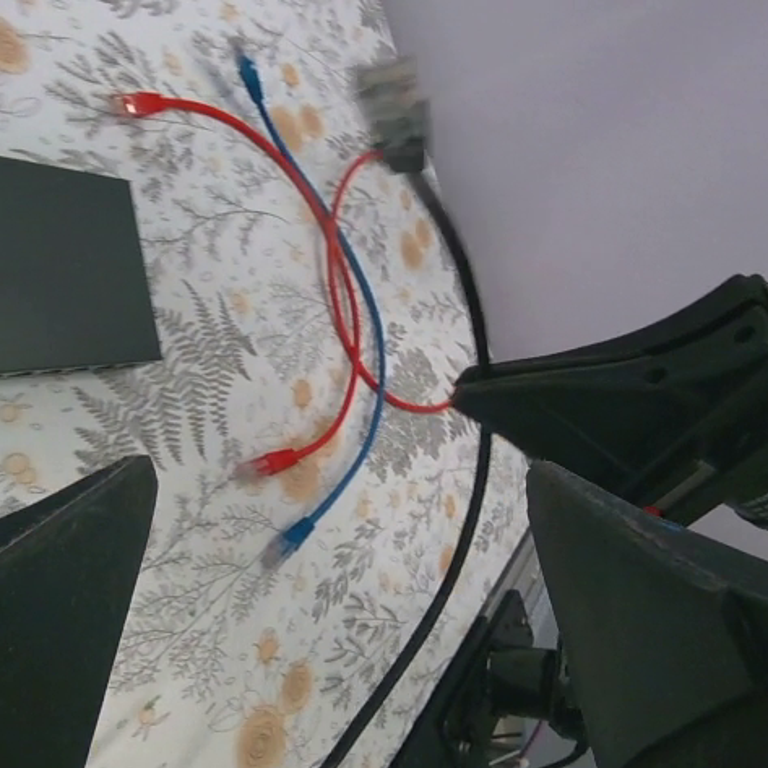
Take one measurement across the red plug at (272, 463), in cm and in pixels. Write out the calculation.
Physical size ≈ 4.3 cm
Edge pixels: (238, 477), (298, 453)
Size in pixels = sqrt((298 - 238)^2 + (477 - 453)^2) = 65 px
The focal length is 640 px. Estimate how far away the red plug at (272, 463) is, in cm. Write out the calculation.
Distance = focal length * physical size / size in pixels = 640 * 4.3 / 65 = 42.3 cm
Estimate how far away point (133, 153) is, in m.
0.38
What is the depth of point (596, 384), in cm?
25.5
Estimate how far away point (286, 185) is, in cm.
48.9
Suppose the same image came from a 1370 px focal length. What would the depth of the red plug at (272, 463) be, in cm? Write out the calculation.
Distance = focal length * physical size / size in pixels = 1370 * 4.3 / 65 = 90.6 cm
